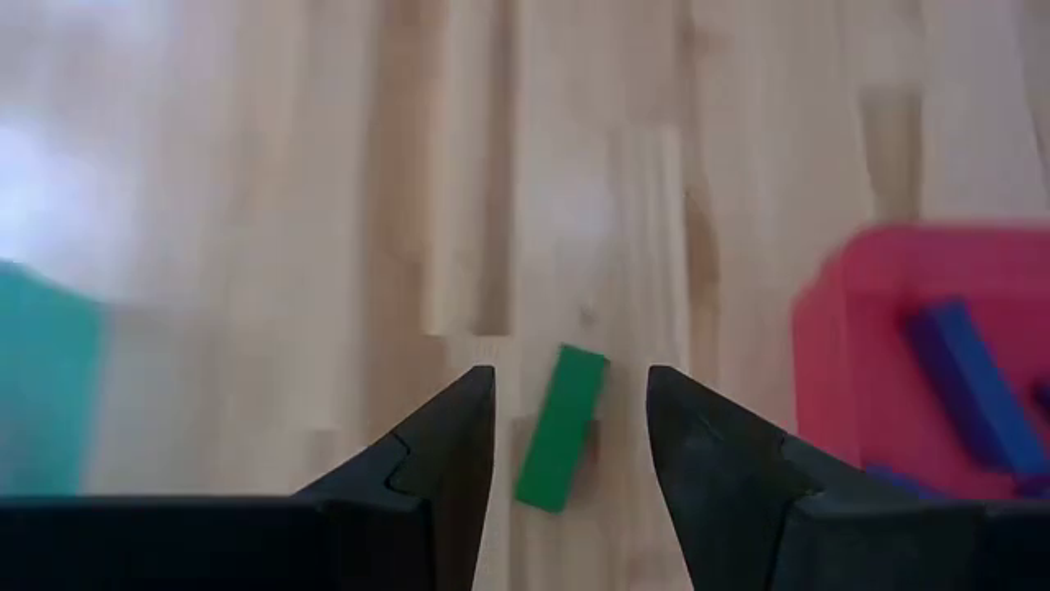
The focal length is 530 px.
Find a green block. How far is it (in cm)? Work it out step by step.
Position in the image: (555, 450)
Endpoints: (537, 505), (586, 352)
Size in pixels = √((586 − 537)² + (505 − 352)²) = 161 px
Real size ≈ 7.6 cm
Depth = focal length × real size ÷ size in pixels = 530 × 7.6 ÷ 161 = 25.0 cm
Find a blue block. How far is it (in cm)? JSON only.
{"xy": [949, 350], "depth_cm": 23.0}
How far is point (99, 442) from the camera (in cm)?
27.9
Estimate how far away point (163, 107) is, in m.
0.316
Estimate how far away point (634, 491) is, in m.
0.253
